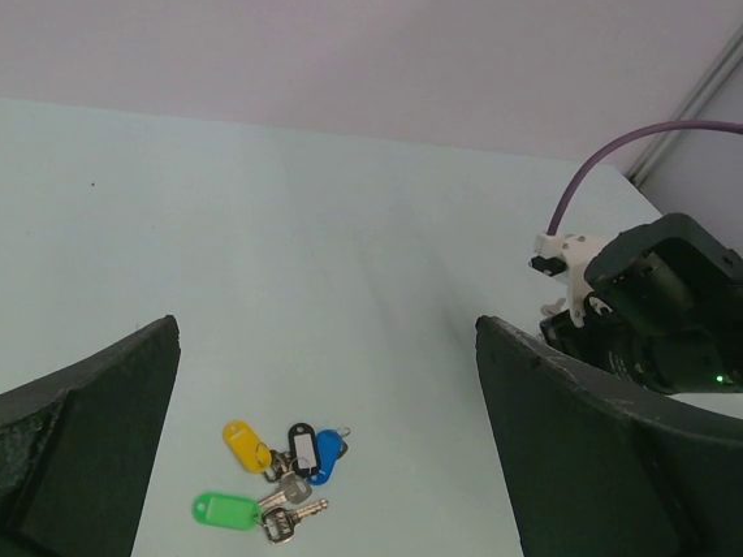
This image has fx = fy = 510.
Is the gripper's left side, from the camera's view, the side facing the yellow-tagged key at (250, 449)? yes
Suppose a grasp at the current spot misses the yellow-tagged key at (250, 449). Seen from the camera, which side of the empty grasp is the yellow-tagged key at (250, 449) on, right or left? left
